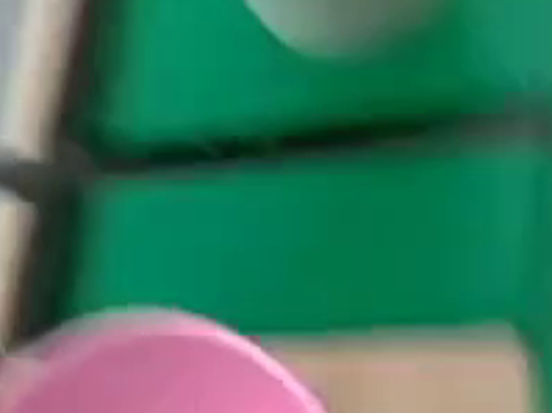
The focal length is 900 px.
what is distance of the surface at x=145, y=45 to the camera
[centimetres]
45.4 cm

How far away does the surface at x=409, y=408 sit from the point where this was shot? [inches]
11.7 in

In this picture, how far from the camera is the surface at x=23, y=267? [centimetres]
39.4 cm

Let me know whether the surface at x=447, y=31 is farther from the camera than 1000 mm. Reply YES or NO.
NO

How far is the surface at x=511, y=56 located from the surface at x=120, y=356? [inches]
9.5 in

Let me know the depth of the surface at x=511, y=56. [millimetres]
408 mm

